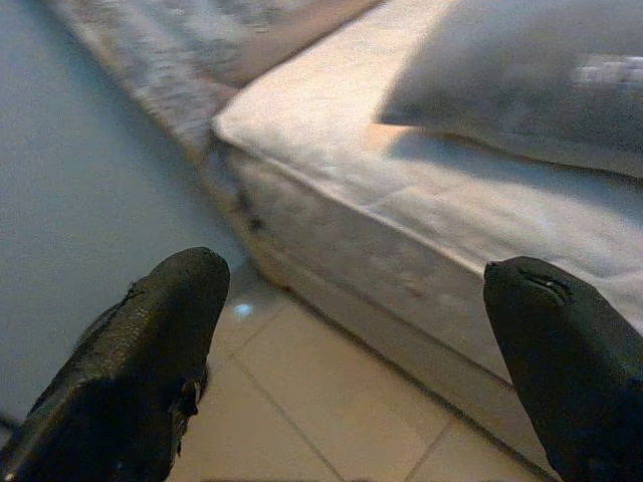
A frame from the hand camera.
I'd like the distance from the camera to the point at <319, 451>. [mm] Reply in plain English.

The point at <319, 451> lies at roughly 884 mm from the camera.

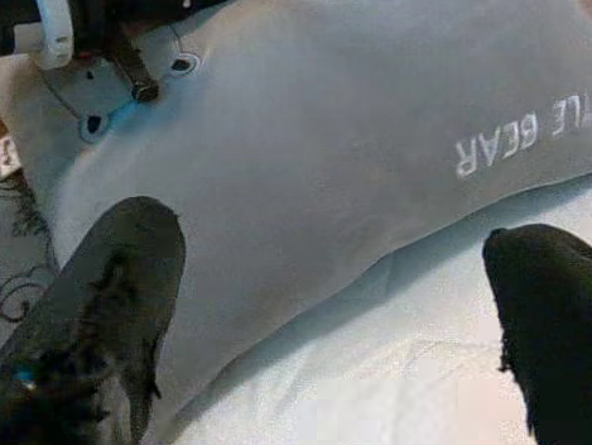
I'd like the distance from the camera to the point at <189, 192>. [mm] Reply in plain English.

The point at <189, 192> lies at roughly 269 mm from the camera.

